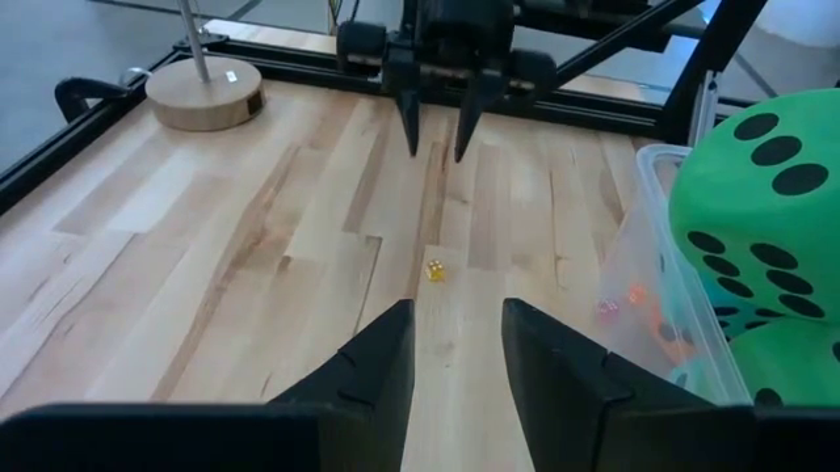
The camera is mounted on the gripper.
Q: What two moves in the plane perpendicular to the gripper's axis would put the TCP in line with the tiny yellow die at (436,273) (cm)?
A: 0.1 to the right and 11.3 down
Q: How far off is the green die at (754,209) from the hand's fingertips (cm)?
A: 14.3
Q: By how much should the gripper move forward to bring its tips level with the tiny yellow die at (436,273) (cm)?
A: 27.4
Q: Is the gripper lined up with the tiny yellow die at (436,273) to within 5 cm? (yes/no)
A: no
